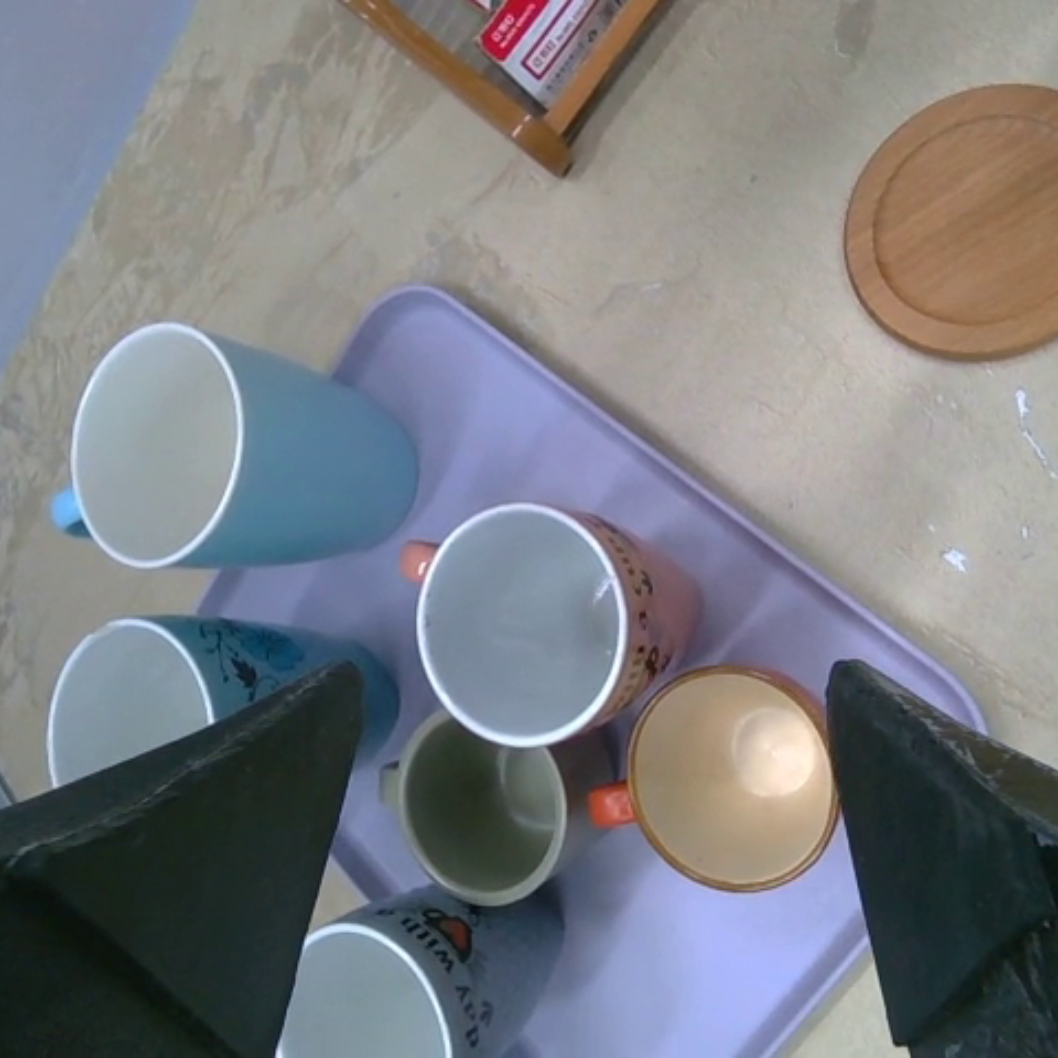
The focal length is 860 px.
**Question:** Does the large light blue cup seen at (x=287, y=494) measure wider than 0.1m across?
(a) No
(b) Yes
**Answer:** (a)

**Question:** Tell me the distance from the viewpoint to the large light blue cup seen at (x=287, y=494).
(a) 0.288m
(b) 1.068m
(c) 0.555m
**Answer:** (a)

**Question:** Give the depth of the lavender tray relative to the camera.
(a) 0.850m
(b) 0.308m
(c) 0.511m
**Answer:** (b)

